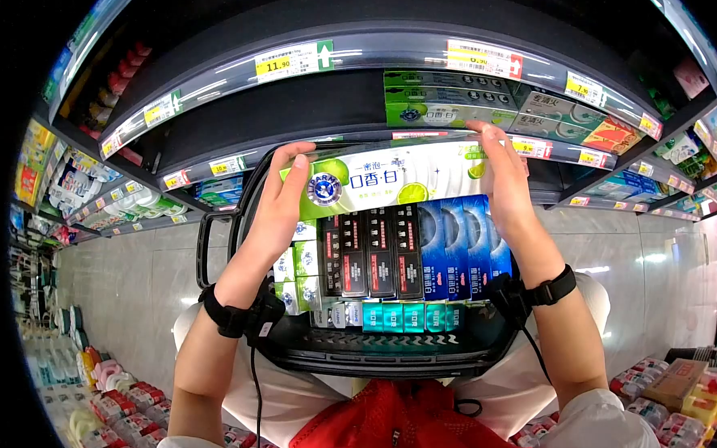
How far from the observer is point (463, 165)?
0.718ft

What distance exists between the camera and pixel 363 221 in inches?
14.87

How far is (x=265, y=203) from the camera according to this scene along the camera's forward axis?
0.226m

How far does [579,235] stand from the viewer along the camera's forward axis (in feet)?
2.250

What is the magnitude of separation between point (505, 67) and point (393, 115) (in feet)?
0.668

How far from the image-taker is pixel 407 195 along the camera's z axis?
23.5cm

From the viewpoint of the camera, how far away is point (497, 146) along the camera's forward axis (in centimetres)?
19.2

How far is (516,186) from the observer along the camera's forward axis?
19.0cm

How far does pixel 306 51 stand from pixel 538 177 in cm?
80.4

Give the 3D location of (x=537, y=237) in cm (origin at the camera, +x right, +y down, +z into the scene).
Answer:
(16.8, 0.9, 19.1)

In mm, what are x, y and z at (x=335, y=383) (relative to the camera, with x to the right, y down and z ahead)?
(-88, 504, 676)

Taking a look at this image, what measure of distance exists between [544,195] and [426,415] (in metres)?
0.760

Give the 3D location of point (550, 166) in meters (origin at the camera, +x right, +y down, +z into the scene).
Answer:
(0.611, -0.206, 0.615)

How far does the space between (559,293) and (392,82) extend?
1.259 feet

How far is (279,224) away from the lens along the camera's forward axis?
0.713 feet

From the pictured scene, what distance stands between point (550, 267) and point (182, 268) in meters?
1.176

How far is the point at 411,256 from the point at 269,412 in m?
0.321

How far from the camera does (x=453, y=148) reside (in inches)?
8.35
